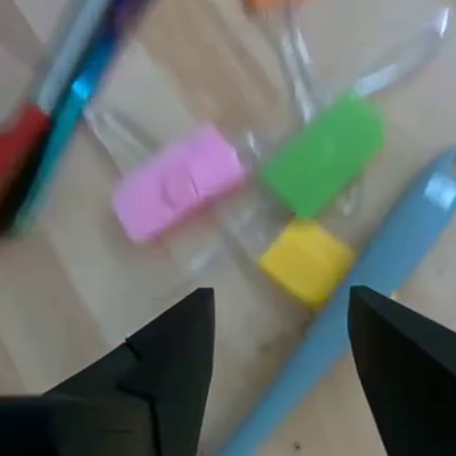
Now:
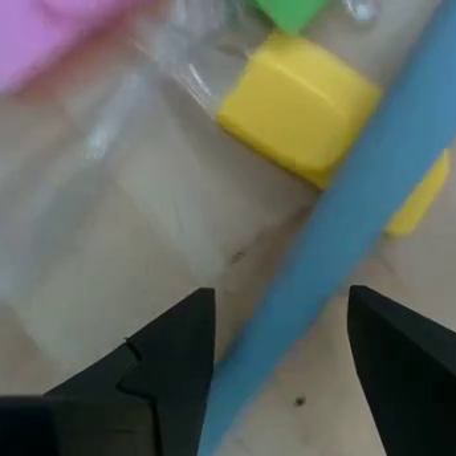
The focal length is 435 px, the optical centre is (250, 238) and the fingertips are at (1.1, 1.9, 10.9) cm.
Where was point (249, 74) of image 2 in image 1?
[280, 243]
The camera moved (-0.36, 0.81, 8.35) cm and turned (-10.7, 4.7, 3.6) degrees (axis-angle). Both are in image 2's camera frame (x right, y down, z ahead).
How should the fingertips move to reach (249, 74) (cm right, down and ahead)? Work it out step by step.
In image 1: (280, 243)
Lens distortion: small
Without the rotation = (280, 243) rotated by (10.7, -4.7, -3.6) degrees = (242, 160)
Shift in y = 160 − 74 = 86 px
Pixels from centre = 160 − 238 = -78 px
Depth = (focal length × move down − pixels from centre × move ahead) ÷ shift = (435 × 0.81 − (-78) × 8.35) ÷ 86 = (352.35 − (-651.3)) ÷ 86 = 1003.65 ÷ 86 = 11.7 cm
Right of the camera = (x − centre x) × depth ÷ focal length = (249 − 250) × 11.7 ÷ 435 = 0.0 cm
Down from the camera = (y − centre y) × depth ÷ focal length = (74 − 238) × 11.7 ÷ 435 = -4.4 cm
Offset = (right, down, depth) − fingertips = (0.0, -4.4, 11.7) − (1.1, 1.9, 10.9) = (-1.1, -6.3, 0.8) cm
Between the fingers? no
